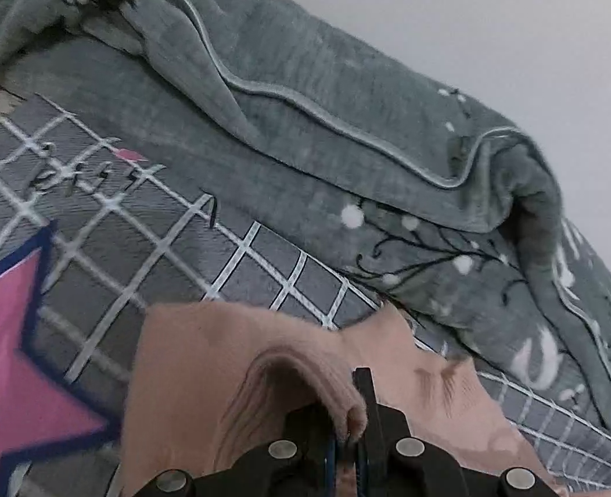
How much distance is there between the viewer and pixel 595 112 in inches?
19.27

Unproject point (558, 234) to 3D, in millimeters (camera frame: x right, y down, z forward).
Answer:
(255, -21, 298)

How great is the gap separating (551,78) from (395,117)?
46.8 centimetres

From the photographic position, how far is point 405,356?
0.270 metres

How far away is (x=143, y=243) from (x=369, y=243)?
18.1 cm

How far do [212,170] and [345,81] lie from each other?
147 millimetres

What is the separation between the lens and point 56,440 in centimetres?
11.1

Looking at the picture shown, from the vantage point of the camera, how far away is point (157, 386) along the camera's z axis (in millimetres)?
142

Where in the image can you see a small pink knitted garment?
[196, 366]

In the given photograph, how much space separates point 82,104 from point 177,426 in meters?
0.245

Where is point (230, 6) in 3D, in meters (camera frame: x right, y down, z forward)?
(-0.077, -0.233, 0.280)

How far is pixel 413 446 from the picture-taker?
73 millimetres

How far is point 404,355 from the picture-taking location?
26.9cm

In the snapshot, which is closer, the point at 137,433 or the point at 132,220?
the point at 137,433

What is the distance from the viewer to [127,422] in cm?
12.8

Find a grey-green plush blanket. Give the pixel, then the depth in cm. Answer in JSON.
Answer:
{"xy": [290, 75], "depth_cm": 26.9}

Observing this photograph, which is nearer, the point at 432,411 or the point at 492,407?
the point at 432,411

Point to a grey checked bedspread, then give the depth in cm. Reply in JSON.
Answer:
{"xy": [254, 266], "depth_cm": 23.8}

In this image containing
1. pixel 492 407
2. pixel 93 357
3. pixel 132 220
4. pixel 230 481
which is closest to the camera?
pixel 230 481

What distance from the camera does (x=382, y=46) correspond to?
0.581 meters
